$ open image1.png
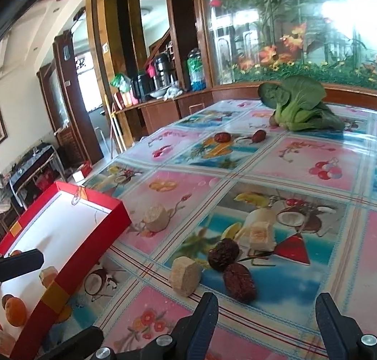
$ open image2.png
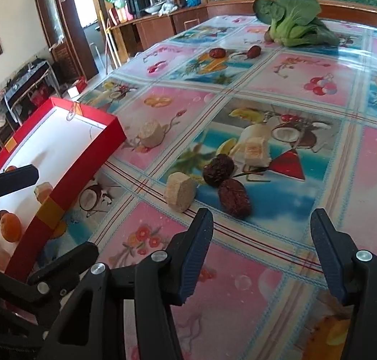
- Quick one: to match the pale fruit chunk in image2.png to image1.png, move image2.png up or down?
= down
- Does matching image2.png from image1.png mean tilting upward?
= no
